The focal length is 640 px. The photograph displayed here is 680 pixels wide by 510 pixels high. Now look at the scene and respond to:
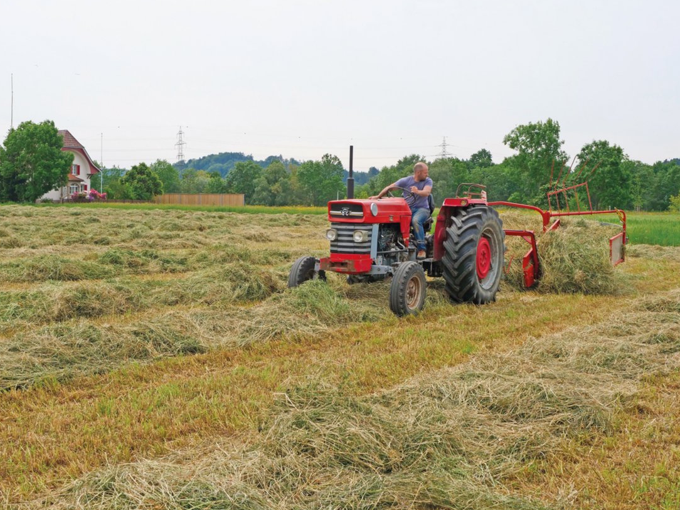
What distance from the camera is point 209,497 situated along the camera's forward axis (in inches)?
117

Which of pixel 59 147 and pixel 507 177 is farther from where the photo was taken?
pixel 507 177

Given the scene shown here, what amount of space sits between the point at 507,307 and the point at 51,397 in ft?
19.2

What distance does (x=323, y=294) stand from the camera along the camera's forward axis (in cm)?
755

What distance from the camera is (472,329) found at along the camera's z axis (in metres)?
7.12

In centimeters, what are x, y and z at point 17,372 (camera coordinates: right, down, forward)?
(-255, 94, 507)

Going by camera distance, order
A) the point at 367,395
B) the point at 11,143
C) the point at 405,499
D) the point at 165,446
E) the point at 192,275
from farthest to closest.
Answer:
the point at 11,143
the point at 192,275
the point at 367,395
the point at 165,446
the point at 405,499

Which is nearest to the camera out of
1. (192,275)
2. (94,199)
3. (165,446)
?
(165,446)

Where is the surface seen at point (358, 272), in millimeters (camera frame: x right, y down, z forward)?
(223, 212, 7750)

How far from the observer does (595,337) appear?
641 cm

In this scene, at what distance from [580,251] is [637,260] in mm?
5765

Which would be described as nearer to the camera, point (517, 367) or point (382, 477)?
point (382, 477)

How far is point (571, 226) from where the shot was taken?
10815 millimetres

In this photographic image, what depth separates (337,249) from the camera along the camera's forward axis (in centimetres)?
796

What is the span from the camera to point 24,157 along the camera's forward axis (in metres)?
48.6

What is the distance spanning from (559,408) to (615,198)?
57.5 metres

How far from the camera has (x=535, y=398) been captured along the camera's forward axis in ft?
14.7

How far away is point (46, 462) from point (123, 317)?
12.6 ft

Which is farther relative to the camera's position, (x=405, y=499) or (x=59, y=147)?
(x=59, y=147)

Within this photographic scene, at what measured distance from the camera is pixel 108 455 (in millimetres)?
3722

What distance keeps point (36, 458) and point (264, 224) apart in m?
21.0

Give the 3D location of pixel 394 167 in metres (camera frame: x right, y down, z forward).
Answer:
(5.78, -9.29, 68.56)

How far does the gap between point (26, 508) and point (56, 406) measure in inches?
60.0
